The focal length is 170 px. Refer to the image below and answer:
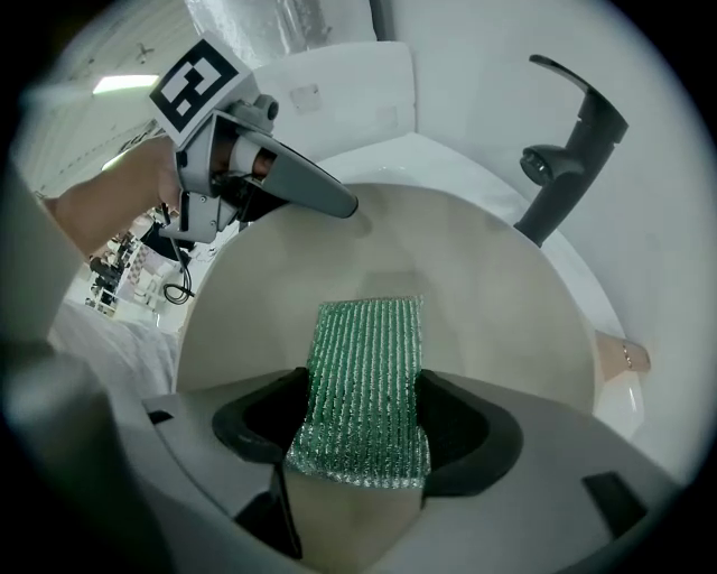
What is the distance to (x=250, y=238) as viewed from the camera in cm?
11.7

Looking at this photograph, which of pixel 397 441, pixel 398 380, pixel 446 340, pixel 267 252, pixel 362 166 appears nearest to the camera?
pixel 397 441

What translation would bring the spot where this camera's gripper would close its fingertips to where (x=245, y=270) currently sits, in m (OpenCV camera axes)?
(-0.086, -0.067, 0.014)

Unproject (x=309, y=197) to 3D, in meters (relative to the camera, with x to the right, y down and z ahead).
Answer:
(-0.038, -0.066, 0.113)

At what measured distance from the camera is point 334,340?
10.4 cm

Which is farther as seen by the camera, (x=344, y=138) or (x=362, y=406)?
(x=344, y=138)

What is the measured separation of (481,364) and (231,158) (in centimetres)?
29.8

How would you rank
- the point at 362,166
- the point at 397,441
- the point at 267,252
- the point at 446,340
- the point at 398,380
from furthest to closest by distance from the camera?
1. the point at 362,166
2. the point at 446,340
3. the point at 267,252
4. the point at 398,380
5. the point at 397,441

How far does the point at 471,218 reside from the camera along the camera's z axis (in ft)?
0.54

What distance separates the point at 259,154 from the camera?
89 millimetres

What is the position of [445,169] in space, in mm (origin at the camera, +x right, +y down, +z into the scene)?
(145, -203, 239)

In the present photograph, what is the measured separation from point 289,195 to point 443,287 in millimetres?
185

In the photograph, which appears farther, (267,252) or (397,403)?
(267,252)

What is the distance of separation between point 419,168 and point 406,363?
31.0cm

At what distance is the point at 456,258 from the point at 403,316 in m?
0.13

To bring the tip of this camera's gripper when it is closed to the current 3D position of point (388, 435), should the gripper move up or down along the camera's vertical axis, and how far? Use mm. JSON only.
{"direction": "down", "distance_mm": 18}

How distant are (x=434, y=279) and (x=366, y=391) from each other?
156 mm

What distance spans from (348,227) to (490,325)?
19.2 cm

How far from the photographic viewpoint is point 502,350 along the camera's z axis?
0.486ft

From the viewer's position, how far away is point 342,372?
9.2cm

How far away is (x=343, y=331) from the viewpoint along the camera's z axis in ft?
0.35

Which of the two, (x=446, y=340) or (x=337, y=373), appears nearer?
(x=337, y=373)

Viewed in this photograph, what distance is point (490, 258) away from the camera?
16.4 cm

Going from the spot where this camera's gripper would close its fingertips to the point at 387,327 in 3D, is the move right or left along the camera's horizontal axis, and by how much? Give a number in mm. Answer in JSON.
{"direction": "right", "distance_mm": 23}

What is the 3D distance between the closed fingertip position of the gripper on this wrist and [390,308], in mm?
47

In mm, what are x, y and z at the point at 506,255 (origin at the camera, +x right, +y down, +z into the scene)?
(162, -37, 152)

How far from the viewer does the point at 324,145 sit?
0.31m
